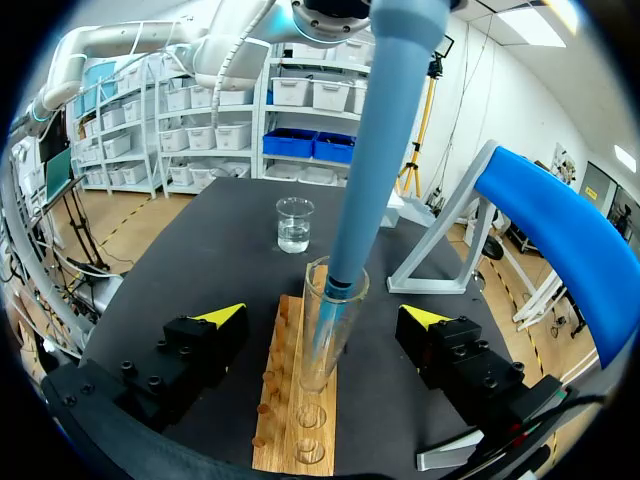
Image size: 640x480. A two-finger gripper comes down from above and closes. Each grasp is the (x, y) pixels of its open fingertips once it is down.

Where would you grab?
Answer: [[270, 221], [317, 224]]

